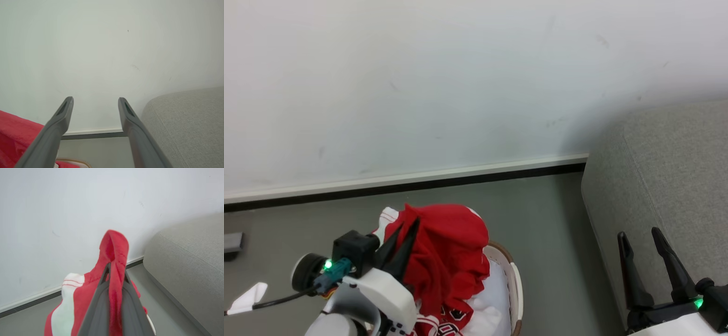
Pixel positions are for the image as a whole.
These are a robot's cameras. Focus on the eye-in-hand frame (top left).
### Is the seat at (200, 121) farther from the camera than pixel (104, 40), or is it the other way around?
Pixel (104, 40).

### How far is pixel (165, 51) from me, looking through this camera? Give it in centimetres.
Around 55.2cm.

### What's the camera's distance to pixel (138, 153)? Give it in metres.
Around 0.063m.

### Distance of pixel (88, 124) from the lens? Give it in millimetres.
Around 696mm.

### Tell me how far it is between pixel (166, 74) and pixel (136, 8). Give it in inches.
Around 12.8in.

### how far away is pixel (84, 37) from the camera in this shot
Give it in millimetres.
Around 521mm.

